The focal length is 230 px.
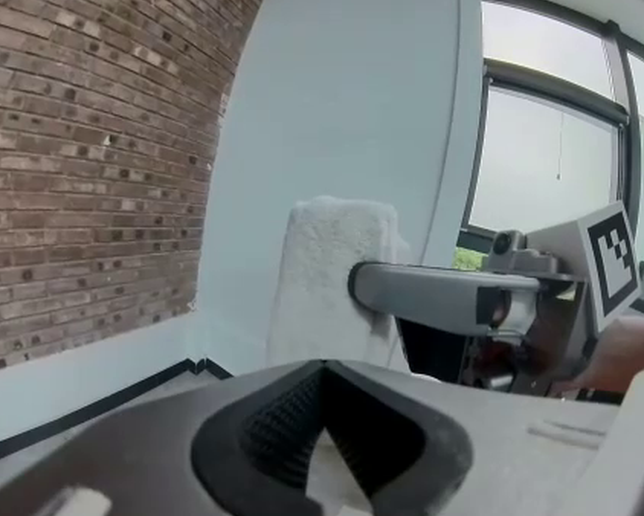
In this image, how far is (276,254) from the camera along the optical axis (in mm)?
979

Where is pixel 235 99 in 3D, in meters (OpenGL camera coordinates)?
(-0.445, 0.811, -0.994)

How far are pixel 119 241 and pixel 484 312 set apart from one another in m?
1.105

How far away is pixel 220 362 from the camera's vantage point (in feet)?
3.895

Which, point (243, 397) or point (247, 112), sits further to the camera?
point (247, 112)

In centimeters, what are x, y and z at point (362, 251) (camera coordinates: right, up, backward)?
(2.5, 0.4, -14.0)

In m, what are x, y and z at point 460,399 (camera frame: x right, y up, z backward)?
(0.046, -0.048, -0.064)

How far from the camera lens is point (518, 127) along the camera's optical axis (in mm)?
793

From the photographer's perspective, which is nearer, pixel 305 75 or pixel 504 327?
pixel 504 327

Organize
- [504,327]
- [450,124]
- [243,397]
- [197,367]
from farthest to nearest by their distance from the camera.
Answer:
[197,367], [450,124], [504,327], [243,397]

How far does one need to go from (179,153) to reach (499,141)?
1.472 metres

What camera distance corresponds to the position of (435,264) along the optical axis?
74.5cm

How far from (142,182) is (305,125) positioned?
0.716m

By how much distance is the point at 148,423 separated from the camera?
0.162 ft

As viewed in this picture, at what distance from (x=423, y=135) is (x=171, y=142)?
102.1 centimetres

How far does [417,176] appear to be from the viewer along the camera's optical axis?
2.424 feet

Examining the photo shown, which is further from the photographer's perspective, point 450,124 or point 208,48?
point 208,48

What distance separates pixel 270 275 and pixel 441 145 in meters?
0.852

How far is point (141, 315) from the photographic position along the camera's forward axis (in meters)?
0.905

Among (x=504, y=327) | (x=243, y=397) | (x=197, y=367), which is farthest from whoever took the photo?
(x=197, y=367)

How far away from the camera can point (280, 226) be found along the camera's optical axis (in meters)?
0.961

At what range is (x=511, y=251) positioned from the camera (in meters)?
0.133

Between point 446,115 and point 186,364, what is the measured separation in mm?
1715
